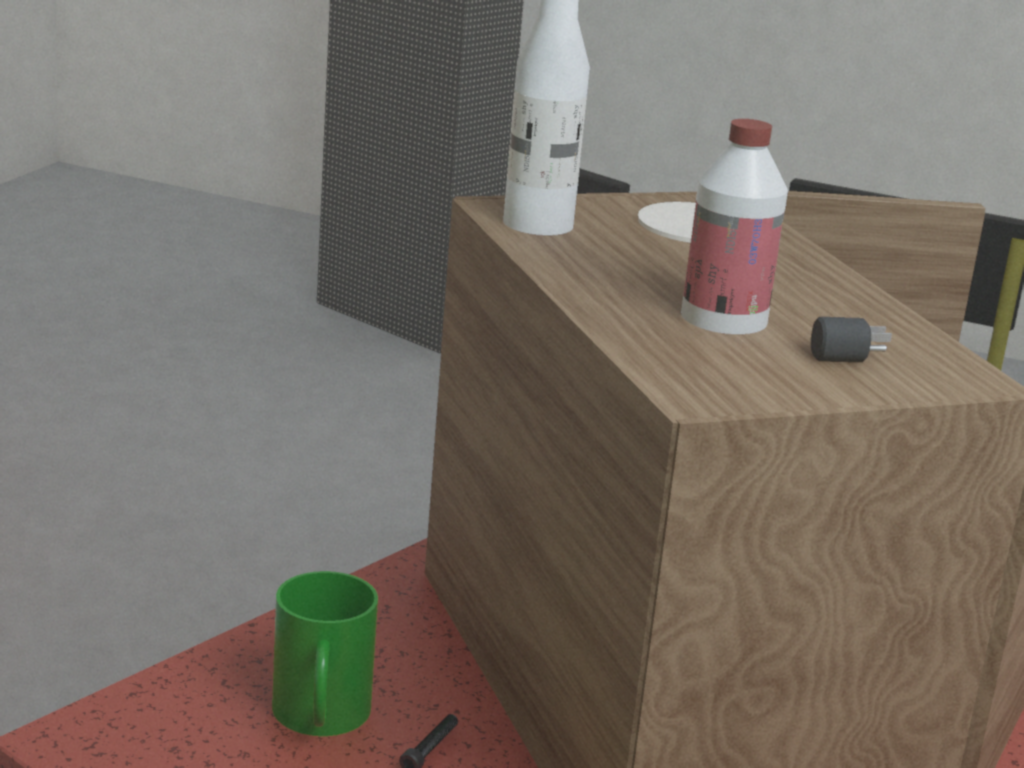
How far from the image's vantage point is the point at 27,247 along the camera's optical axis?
4868 millimetres

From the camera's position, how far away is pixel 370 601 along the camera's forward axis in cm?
144.2

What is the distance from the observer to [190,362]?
422.3 centimetres

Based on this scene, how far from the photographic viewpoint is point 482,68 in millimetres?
4179

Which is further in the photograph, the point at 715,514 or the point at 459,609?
the point at 459,609

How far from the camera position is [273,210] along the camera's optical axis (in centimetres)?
535.7

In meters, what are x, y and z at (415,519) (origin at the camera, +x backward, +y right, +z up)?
(-3.578, -0.198, -0.278)

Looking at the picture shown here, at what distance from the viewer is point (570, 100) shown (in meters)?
1.425

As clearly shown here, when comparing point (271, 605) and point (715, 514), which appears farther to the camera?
point (271, 605)

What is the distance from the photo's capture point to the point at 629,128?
16.058 feet

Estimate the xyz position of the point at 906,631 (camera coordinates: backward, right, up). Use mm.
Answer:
(-1269, 287, -180)

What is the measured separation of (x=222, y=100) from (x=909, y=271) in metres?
3.947

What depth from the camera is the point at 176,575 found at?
10.791 feet

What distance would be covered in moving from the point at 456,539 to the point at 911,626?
46.6 centimetres

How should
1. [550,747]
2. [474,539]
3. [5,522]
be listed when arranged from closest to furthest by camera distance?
[550,747] → [474,539] → [5,522]

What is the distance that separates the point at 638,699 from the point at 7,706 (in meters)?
1.905

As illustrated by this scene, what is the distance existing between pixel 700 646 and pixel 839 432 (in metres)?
0.178
